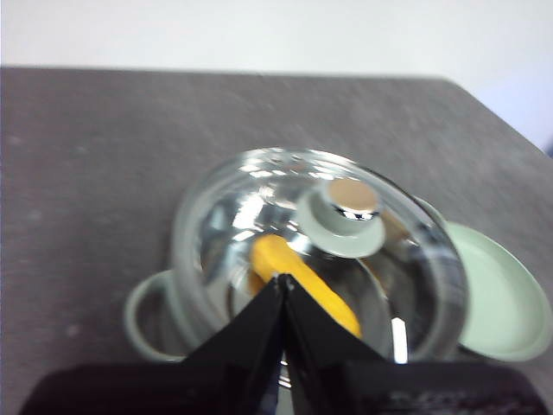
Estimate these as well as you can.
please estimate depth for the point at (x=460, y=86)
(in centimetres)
Somewhere near 103.6 cm.
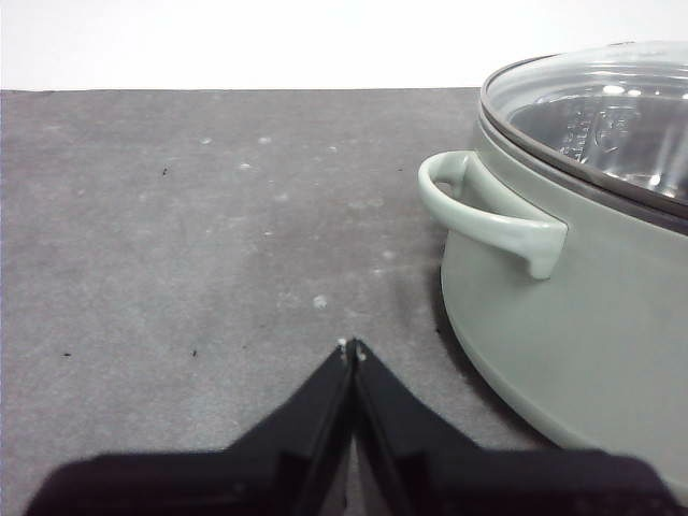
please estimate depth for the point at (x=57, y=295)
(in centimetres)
Somewhere near 32.1 cm.
